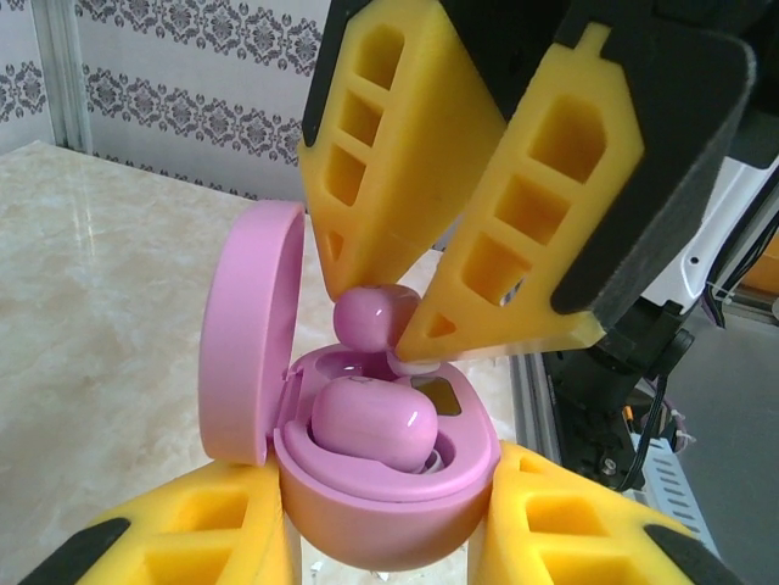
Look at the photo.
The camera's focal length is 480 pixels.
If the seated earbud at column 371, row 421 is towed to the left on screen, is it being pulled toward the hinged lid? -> yes
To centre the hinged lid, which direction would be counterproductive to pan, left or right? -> right
